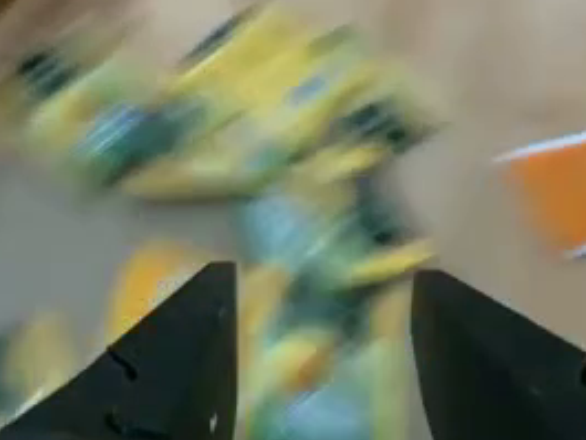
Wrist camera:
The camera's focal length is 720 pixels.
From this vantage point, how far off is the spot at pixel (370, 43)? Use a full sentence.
The estimated depth of the spot at pixel (370, 43) from the camera is 391 millimeters.
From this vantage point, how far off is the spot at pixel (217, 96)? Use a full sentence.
The estimated depth of the spot at pixel (217, 96) from the camera is 338 millimeters.
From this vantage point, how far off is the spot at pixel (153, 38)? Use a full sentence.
The estimated depth of the spot at pixel (153, 38) from the camera is 356 millimeters.
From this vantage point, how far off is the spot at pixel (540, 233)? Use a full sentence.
The estimated depth of the spot at pixel (540, 233) from the camera is 353 millimeters.
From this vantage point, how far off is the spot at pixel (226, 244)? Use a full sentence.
The estimated depth of the spot at pixel (226, 244) from the camera is 308 millimeters.
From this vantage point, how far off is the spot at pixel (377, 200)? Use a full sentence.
The estimated depth of the spot at pixel (377, 200) from the camera is 331 millimeters.
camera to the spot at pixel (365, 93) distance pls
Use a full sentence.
The spot at pixel (365, 93) has a depth from the camera of 365 millimeters.
